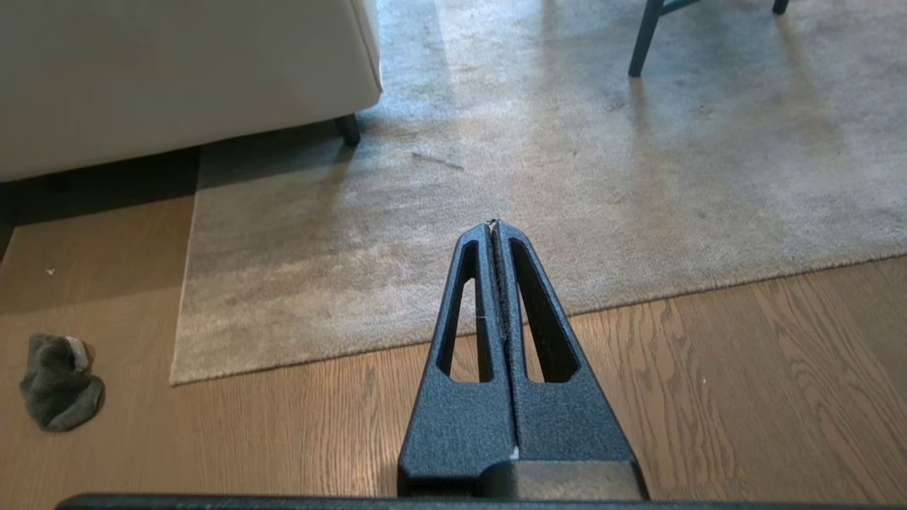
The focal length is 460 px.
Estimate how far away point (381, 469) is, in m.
0.682
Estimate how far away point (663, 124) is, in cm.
90.5
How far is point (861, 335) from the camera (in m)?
0.703
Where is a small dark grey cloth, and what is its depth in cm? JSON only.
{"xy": [60, 383], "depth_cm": 73.8}
